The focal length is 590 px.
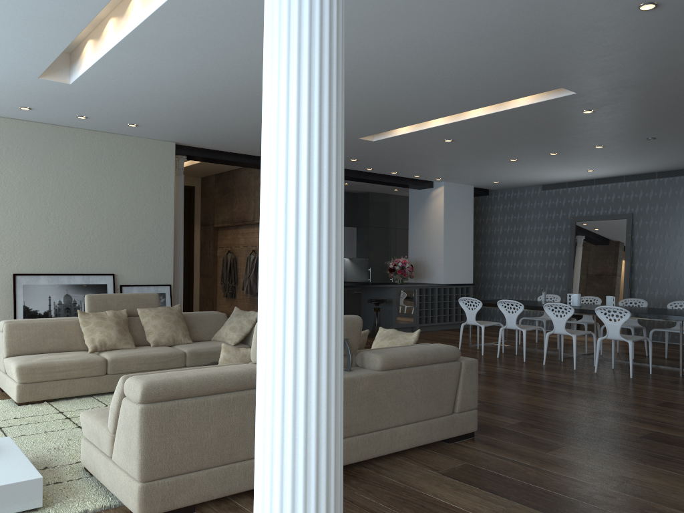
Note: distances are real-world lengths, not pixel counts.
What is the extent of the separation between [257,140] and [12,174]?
3.05m

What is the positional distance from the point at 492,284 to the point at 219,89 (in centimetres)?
892

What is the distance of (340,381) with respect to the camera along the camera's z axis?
116cm

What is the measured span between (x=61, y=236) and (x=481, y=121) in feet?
17.6

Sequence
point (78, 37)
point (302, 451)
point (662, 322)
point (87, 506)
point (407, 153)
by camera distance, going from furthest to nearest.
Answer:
point (662, 322) → point (407, 153) → point (78, 37) → point (87, 506) → point (302, 451)

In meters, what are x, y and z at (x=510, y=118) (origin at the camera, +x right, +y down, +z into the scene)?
(1.95, -1.59, 6.84)

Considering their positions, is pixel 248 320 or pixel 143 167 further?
pixel 143 167

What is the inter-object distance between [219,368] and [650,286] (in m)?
9.48

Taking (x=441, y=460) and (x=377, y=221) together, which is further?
(x=377, y=221)

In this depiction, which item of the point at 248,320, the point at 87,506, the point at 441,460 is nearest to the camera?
the point at 87,506

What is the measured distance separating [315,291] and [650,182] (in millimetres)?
11003

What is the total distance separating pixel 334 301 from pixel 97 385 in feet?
16.7

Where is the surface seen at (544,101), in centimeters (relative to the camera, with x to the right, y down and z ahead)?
(210, -160, 614)

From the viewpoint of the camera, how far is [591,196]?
11.4 m

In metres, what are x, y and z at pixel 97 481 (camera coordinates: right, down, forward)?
(-1.40, 1.29, 3.40)

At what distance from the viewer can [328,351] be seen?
1133mm

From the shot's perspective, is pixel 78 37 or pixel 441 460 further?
pixel 78 37

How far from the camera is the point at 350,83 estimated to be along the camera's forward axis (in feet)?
18.4

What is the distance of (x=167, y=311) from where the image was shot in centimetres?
654

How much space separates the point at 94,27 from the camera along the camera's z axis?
5092 millimetres

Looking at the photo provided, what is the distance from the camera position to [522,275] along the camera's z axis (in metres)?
12.5

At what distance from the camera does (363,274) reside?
1378cm

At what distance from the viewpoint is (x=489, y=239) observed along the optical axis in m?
13.2
